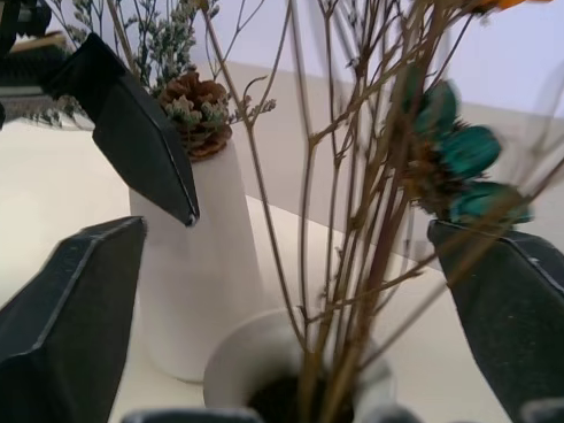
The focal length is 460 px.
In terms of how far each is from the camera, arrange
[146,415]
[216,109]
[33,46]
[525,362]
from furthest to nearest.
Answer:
1. [216,109]
2. [33,46]
3. [525,362]
4. [146,415]

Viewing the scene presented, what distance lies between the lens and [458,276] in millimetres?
95

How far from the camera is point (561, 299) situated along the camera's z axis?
7.0cm

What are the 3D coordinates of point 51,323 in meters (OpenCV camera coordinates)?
(-0.031, 0.015, 0.060)

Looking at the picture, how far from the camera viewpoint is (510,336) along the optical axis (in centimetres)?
8.1

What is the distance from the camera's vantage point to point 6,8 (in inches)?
4.39

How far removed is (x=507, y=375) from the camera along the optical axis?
0.082 metres

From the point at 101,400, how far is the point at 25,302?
0.069 feet

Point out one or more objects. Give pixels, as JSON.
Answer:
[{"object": "tall tapered white vase", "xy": [196, 258]}]

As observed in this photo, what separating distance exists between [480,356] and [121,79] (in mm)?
125

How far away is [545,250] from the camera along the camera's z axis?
8.0 cm

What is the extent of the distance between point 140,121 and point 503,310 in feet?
0.358

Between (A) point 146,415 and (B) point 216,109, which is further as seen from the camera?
(B) point 216,109

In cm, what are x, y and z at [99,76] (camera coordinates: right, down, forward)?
(-6.0, -4.4, 14.3)

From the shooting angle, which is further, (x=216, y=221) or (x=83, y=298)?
(x=216, y=221)

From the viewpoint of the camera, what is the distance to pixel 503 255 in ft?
0.270

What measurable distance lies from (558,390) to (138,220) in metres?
0.081

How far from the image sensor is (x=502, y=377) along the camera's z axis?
0.275 ft
